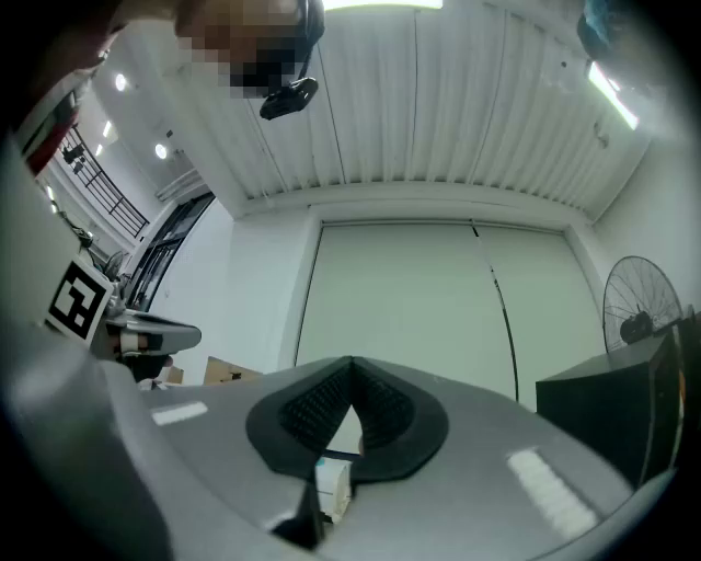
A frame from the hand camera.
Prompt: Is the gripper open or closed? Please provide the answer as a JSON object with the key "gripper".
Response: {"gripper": "closed"}

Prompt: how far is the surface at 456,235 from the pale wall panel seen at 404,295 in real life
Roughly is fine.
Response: 0.9 metres

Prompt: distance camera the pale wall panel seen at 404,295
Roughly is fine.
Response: 1.3 metres

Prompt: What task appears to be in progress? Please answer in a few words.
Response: Operating a gripper; exact task unclear

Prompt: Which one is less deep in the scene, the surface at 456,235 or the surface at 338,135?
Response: the surface at 338,135

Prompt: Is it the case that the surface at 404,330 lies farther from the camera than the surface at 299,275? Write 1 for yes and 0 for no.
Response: 0

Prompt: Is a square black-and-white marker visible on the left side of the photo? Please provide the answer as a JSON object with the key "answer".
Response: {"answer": "yes"}

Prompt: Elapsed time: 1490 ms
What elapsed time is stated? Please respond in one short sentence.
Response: The stated elapsed time is 1490 ms.

